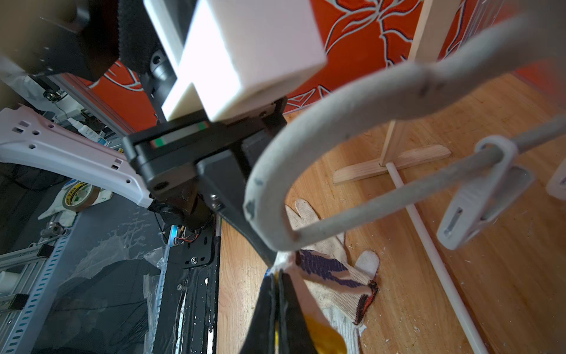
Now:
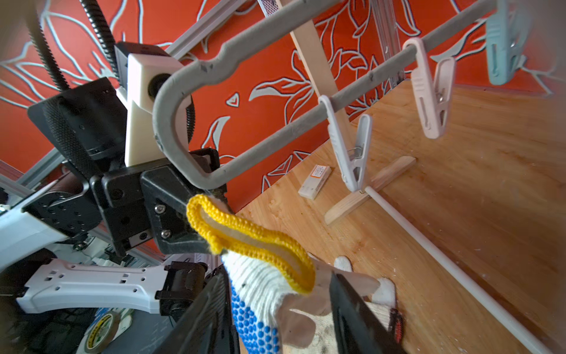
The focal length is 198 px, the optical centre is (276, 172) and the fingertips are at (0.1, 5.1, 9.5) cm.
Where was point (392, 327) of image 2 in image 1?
[367, 293]
